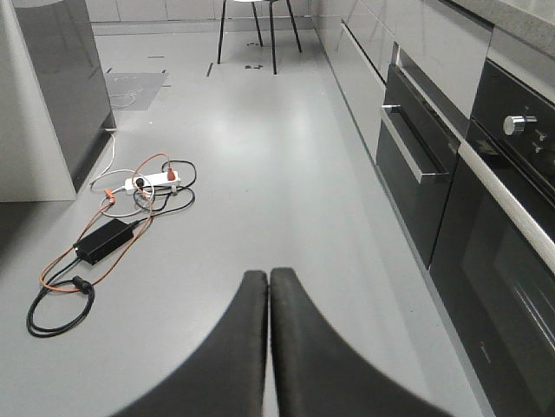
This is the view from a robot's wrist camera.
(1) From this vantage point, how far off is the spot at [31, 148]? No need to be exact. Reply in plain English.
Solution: In camera coordinates, the spot at [31, 148] has a depth of 62 inches.
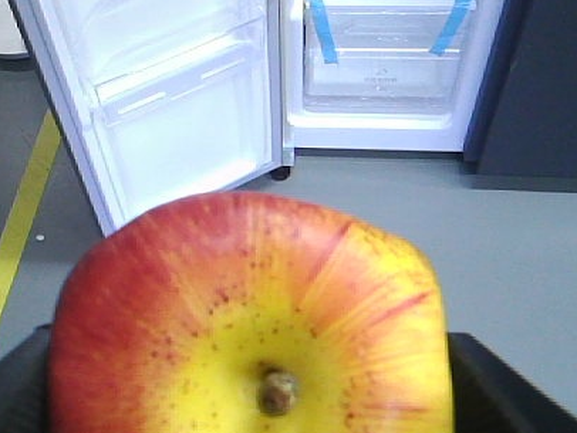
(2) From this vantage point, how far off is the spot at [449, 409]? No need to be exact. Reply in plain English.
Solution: In camera coordinates, the spot at [449, 409] has a depth of 4 inches.
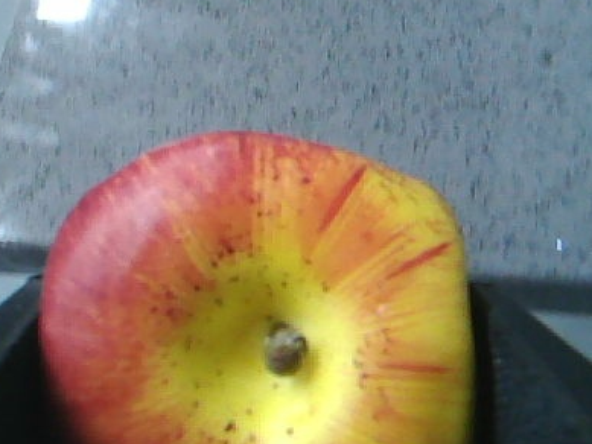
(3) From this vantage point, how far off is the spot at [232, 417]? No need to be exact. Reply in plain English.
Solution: In camera coordinates, the spot at [232, 417] has a depth of 4 inches.
